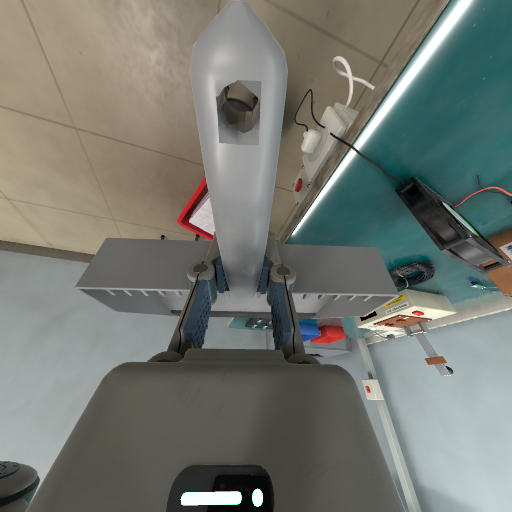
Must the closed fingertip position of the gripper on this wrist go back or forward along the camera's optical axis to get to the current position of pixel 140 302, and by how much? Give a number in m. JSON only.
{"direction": "forward", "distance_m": 0.074}

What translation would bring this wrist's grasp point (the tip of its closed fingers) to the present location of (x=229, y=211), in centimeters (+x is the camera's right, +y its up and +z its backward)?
(0.0, 1.3, 7.6)

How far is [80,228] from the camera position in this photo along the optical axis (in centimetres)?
139.3

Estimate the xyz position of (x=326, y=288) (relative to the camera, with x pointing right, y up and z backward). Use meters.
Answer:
(0.054, -0.025, -0.140)

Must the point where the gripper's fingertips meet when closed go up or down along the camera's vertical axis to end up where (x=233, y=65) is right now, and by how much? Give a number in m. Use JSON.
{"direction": "up", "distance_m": 0.033}

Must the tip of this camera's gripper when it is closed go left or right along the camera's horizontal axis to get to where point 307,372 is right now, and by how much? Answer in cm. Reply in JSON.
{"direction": "right", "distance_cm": 2.3}

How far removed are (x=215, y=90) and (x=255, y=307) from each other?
0.896 feet

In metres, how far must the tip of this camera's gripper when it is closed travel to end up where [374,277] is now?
0.108

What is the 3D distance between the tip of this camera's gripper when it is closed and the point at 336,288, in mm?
76

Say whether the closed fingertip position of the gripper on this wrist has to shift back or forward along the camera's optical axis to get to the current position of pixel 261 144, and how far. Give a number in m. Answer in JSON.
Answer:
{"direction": "back", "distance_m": 0.093}

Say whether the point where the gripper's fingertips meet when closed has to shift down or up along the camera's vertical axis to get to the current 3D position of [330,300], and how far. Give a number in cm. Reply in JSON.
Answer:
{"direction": "down", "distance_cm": 6.4}

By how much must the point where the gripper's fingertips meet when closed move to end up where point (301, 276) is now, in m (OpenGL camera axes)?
(0.045, -0.018, -0.009)

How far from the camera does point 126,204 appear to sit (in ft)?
3.975

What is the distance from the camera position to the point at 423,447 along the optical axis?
74.5cm

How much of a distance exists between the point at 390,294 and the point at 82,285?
0.229 m

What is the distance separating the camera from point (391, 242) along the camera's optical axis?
1.222 feet

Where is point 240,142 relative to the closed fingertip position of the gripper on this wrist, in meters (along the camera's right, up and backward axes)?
(0.005, 0.025, 0.094)

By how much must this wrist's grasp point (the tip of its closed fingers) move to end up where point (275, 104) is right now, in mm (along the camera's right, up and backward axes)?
(13, 30, 98)

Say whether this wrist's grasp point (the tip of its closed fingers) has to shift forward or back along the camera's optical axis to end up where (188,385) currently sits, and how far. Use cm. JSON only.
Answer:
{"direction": "back", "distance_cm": 8.9}
